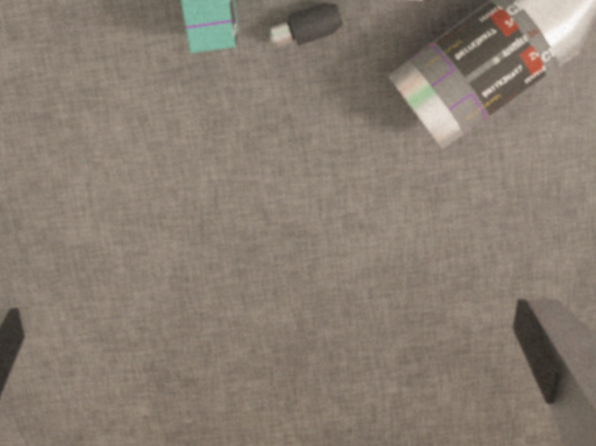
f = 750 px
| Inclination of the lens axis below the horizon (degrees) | 68 |
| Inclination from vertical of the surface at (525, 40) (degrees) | 80 |
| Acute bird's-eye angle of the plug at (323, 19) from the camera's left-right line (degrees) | 19 |
